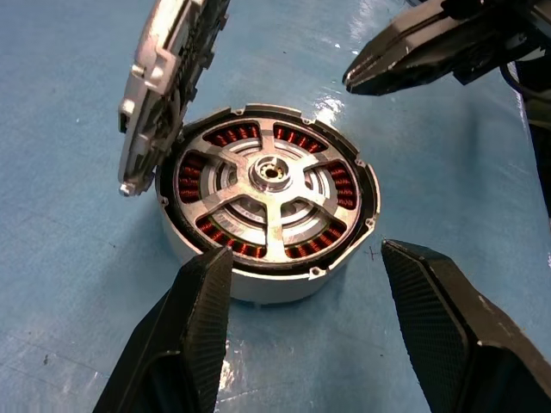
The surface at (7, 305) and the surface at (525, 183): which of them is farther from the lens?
the surface at (525, 183)
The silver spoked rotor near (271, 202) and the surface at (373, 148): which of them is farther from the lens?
the surface at (373, 148)
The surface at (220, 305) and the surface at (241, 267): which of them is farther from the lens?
the surface at (241, 267)
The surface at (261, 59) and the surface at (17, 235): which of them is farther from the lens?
the surface at (261, 59)
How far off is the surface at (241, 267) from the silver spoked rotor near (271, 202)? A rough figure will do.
3 cm
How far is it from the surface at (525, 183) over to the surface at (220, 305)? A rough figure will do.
22 cm
